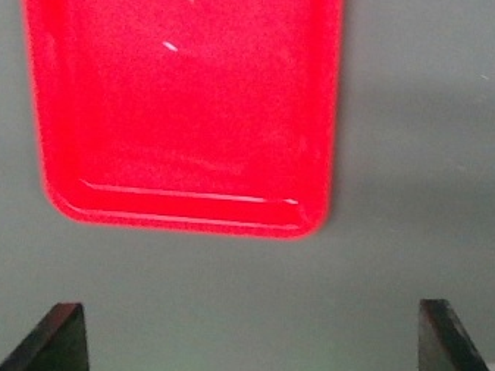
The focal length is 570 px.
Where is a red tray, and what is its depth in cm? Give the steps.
Location: (182, 38)
Opposite edges: (27, 32), (340, 43)
Size in the image = √((340 - 27)² + (43 - 32)²) = 313 px
Real size ≈ 26.9 cm
Distance = focal length × real size / size in the image = 570 × 26.9 / 313 = 49.0 cm
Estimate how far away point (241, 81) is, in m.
0.508
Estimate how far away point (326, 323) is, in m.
0.591
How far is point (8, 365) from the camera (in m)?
0.118
